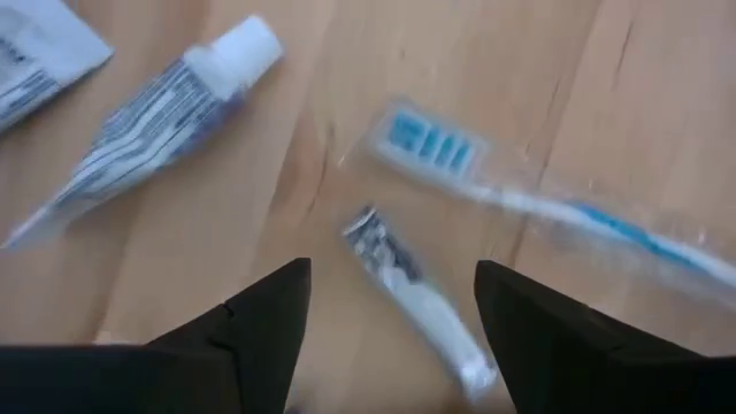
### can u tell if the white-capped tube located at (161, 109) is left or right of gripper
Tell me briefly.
That's left.

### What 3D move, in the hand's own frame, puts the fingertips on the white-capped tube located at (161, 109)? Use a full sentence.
Move 7.2 cm to the left, 4.4 cm up and 2.0 cm forward.

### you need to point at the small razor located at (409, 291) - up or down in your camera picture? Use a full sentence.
Shift down, then it points at the small razor located at (409, 291).

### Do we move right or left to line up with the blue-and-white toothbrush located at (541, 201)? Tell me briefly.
From what I can see, right.

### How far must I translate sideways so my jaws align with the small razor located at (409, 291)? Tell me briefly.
Around 0.5 cm to the right.

